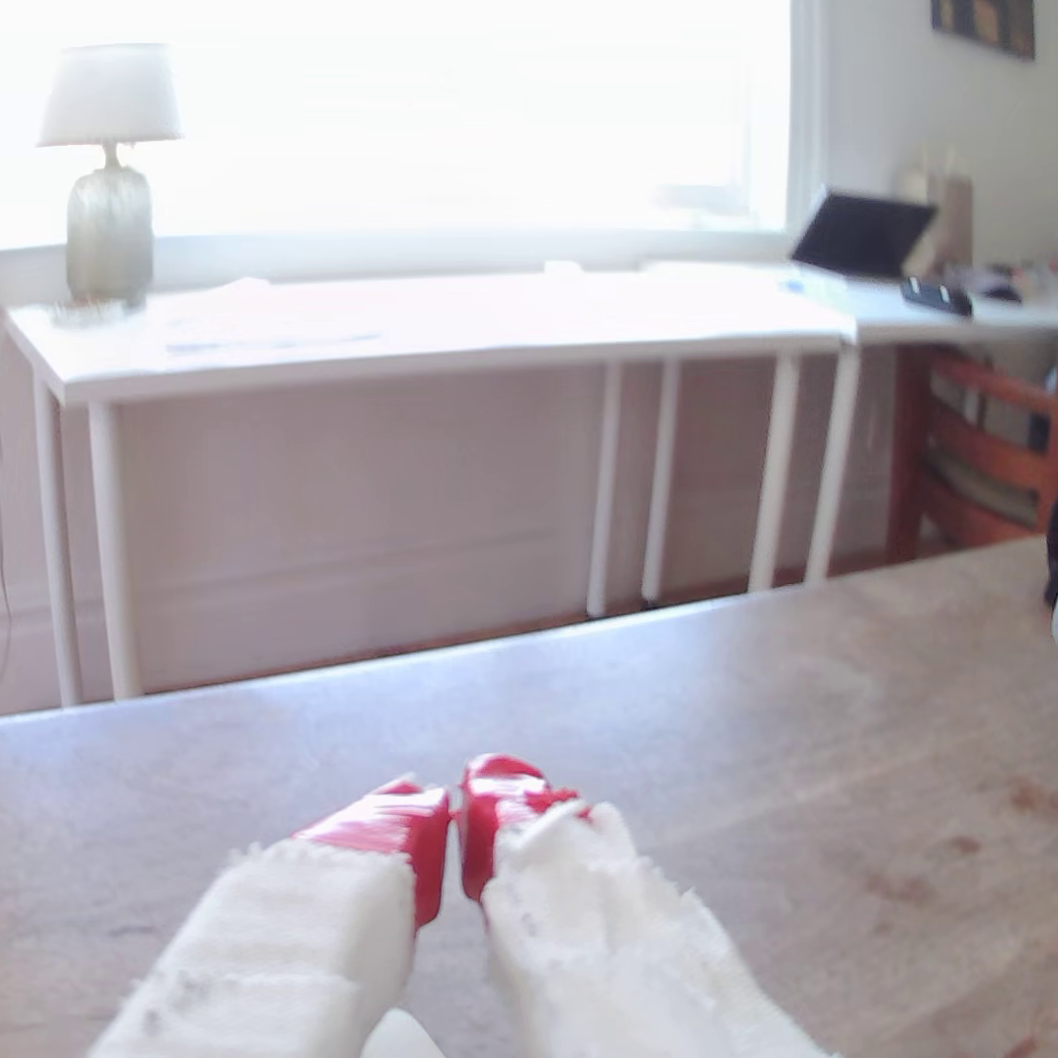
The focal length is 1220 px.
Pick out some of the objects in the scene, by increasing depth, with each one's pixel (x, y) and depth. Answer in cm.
table lamp: [108, 97]; 153.9 cm
black laptop: [848, 234]; 212.4 cm

